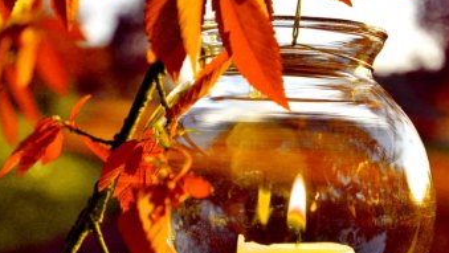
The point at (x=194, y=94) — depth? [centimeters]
The depth is 53.9 centimeters.

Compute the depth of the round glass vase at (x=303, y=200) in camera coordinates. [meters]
Around 0.537 meters.

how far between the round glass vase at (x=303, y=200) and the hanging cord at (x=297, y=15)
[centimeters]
~7.6 centimeters

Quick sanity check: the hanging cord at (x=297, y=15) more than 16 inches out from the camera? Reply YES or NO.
YES

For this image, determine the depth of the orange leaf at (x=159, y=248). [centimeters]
Somewhere near 50.8 centimeters.

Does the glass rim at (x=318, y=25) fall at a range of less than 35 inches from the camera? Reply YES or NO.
YES

